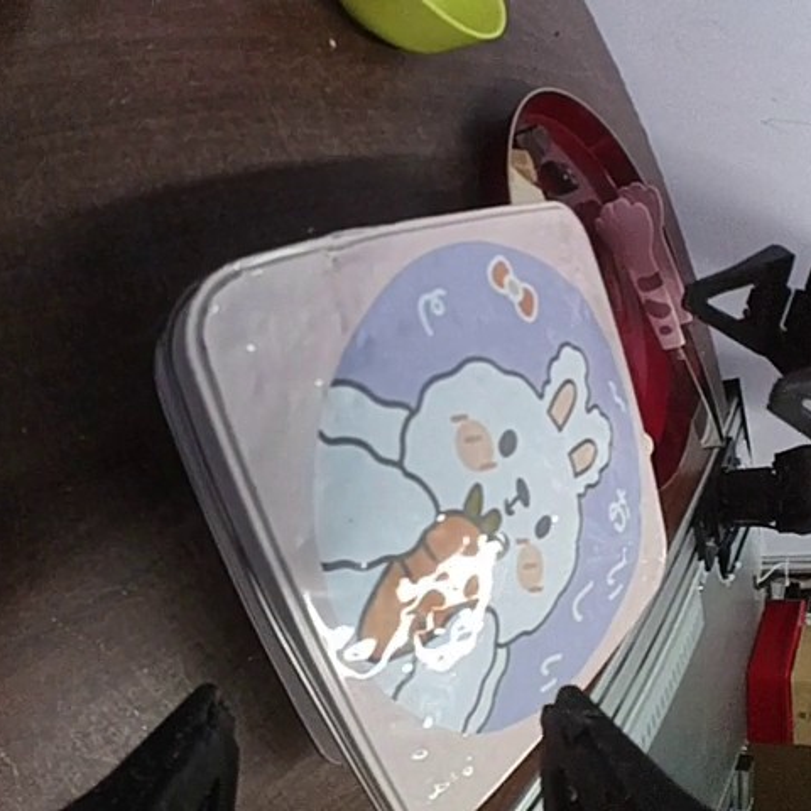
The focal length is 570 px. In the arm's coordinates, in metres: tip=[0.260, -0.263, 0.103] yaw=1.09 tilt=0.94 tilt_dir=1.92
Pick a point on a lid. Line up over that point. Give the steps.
Lid: at (419, 429)
Going straight down, the gripper lands at: (181, 637)
Gap right in the picture ≈ 0.036 m
Gap up in the picture ≈ 0.061 m
Picture right, in the arm's axes = (cos(yaw), sin(yaw)) = (cos(1.09), sin(1.09)) = (0.462, 0.887)
Picture up, in the arm's axes = (-sin(yaw), cos(yaw)) = (-0.887, 0.462)
Move = gap right × picture right + gap up × picture up = 0.036 × (0.462, 0.887) + 0.061 × (-0.887, 0.462) = (-0.037, 0.060) m
New position = tip + move = (0.260, -0.263) + (-0.037, 0.060) = (0.223, -0.203) m
Distance to move = √((-0.037)² + 0.060²) = 0.070 m
Lined up before the move (within 0.02 m)? 0.070 ≥ 0.02, so no
